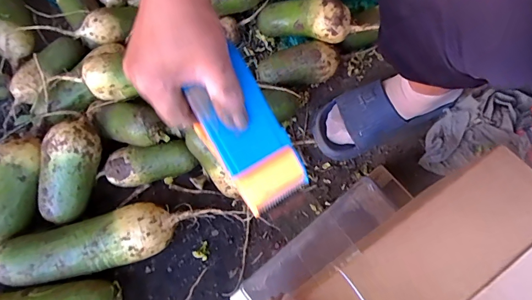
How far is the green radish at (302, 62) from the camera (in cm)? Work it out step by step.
Edge pixels: (256, 75), (339, 56)
Physical size: about 15.1 cm
Size in pixels = sqrt((339 - 256)^2 + (75 - 56)^2) = 85 px
Focal length: about 370 px
Distance = focal length * physical size / size in pixels = 370 * 15.1 / 85 = 65.7 cm
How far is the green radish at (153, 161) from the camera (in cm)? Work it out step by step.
Edge pixels: (97, 177), (191, 153)
Physical size: about 15.5 cm
Size in pixels = sqrt((191 - 97)^2 + (177 - 153)^2) = 97 px
Distance = focal length * physical size / size in pixels = 370 * 15.5 / 97 = 59.1 cm
